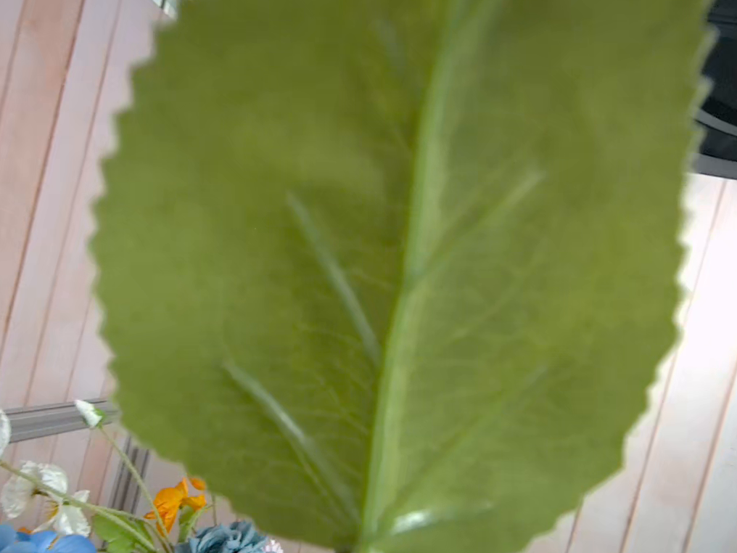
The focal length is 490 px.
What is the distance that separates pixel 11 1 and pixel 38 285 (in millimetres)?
301

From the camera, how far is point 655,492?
69.4 centimetres

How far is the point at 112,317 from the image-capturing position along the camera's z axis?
63 mm

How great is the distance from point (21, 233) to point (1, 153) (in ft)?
0.29

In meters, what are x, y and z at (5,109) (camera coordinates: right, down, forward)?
(-0.406, -0.172, 0.548)

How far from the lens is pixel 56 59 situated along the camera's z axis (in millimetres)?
595

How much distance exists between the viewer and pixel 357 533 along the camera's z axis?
70 mm

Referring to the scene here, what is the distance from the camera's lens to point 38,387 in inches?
25.33

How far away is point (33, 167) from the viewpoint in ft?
1.93

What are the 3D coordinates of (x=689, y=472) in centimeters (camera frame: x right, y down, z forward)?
(45.5, 26.2, 68.9)

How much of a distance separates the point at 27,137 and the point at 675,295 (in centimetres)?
69.4

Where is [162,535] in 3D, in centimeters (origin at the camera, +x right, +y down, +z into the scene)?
(-21.1, 24.8, 46.7)

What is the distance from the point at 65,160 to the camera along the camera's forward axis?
628mm

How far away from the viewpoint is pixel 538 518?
0.07 metres

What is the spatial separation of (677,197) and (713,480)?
817mm

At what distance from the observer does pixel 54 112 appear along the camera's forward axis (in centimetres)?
60.3
